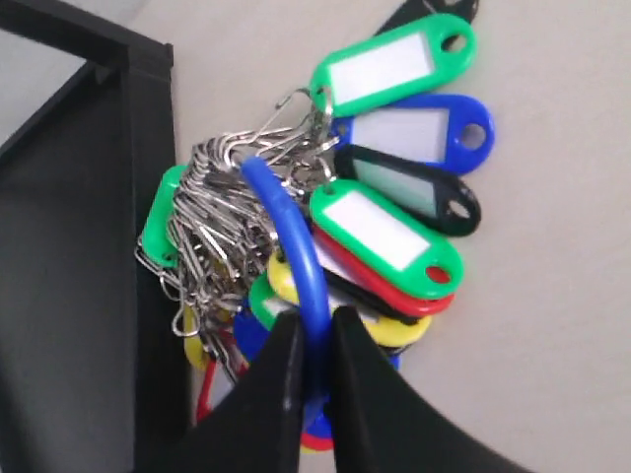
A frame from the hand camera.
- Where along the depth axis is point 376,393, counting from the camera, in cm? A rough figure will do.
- I'd say 8 cm.
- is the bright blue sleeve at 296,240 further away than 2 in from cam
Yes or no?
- Yes.
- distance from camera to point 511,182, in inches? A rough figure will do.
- Approximately 5 in.
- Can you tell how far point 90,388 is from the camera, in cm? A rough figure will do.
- 23 cm, roughly.
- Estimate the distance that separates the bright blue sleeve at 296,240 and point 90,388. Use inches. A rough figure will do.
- About 7 in apart.
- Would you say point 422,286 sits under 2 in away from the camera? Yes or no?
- No.
